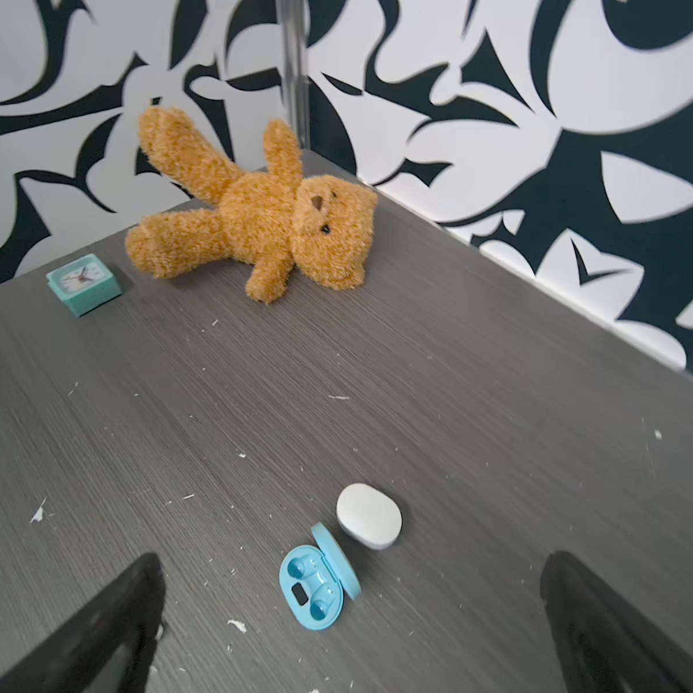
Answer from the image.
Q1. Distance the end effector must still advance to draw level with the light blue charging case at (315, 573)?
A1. Roughly 14.6 cm ahead of the tips.

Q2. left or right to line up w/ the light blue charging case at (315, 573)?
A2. Hmm, left.

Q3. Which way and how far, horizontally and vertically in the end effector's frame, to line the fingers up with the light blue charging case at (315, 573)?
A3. You'd move 3.3 cm left and 20.9 cm down.

